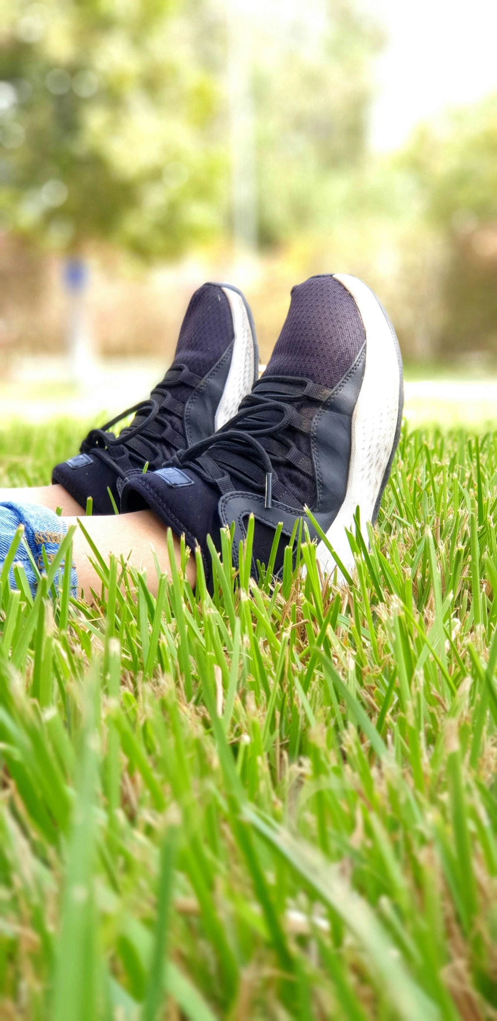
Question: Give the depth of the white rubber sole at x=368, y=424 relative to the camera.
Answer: 102.1 centimetres

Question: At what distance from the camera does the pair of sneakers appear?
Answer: 101.6 centimetres

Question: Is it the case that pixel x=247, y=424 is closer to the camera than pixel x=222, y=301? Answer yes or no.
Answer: yes

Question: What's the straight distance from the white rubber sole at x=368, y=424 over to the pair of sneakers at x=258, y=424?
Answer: 9.3 centimetres

